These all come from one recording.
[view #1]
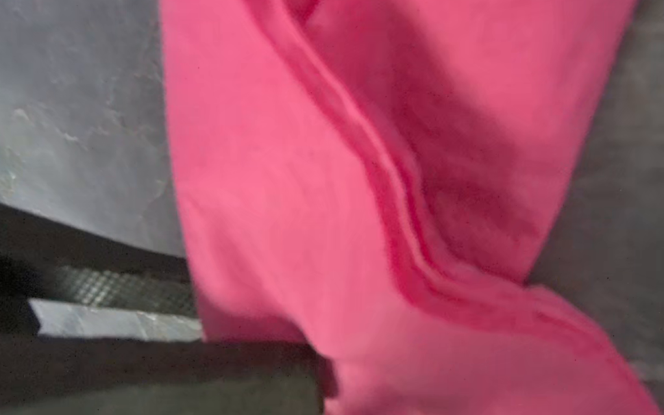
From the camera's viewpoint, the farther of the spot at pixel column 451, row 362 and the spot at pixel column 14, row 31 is the spot at pixel column 14, row 31.
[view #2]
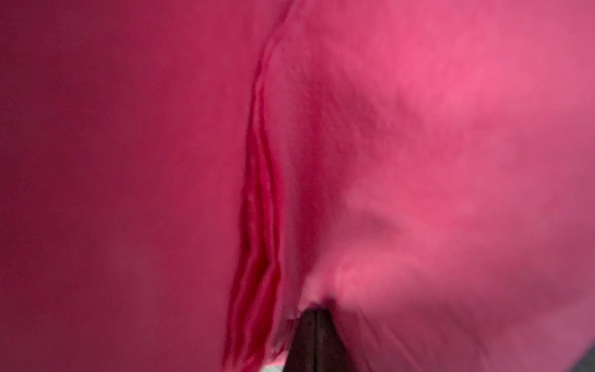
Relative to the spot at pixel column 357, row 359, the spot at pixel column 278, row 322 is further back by 2 cm.
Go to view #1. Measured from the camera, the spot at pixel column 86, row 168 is 15 cm away.
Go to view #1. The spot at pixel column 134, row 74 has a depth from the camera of 11 cm.
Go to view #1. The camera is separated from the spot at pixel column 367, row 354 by 7 cm.
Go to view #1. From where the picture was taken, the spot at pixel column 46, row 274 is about 9 cm away.
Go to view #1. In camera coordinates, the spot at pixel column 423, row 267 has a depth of 6 cm.
